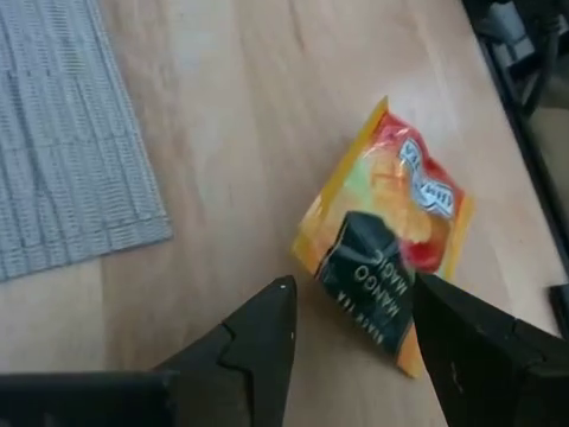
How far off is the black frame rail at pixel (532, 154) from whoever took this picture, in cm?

That's 17.7 cm.

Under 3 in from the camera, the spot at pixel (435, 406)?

nope

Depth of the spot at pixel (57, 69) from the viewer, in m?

The camera is 0.104 m from the spot at pixel (57, 69).

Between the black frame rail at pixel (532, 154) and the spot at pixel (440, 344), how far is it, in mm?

approx 139 mm

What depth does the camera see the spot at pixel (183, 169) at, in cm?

I'd say 10.7 cm.

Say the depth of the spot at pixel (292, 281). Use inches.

Estimated at 3.9 in.

